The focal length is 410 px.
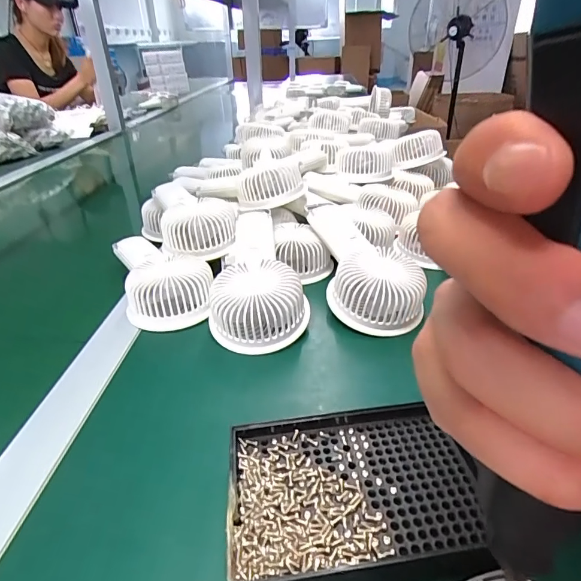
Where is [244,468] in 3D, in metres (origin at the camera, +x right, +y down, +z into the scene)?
(-0.026, 0.102, 0.232)

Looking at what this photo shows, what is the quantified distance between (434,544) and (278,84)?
2.66 metres

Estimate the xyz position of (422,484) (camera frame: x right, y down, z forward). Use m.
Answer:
(0.073, 0.107, 0.225)

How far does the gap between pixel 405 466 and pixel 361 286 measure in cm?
16.2

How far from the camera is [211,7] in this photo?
240.2 centimetres

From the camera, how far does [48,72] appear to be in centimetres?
168.5

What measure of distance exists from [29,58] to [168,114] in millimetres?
580

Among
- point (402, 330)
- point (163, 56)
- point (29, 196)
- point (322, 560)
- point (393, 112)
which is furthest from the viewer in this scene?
point (163, 56)

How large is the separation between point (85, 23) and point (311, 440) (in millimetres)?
1286

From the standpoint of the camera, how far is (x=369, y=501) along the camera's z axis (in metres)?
0.22

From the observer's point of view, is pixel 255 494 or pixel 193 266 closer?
pixel 255 494

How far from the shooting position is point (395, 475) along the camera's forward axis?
22.9cm

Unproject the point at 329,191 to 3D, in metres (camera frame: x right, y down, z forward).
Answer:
(0.054, -0.138, 0.568)

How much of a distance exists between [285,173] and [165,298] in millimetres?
221

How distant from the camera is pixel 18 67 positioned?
1514mm

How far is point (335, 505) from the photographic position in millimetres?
214

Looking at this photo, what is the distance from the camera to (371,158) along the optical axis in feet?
1.88

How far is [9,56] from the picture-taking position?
1464 millimetres

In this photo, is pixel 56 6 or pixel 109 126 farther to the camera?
pixel 56 6

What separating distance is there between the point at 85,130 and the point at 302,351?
1115 millimetres

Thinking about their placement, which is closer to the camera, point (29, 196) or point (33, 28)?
point (29, 196)

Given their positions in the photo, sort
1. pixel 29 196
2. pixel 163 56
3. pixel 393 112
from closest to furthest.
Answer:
pixel 29 196 < pixel 393 112 < pixel 163 56

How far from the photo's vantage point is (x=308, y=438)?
0.25 metres
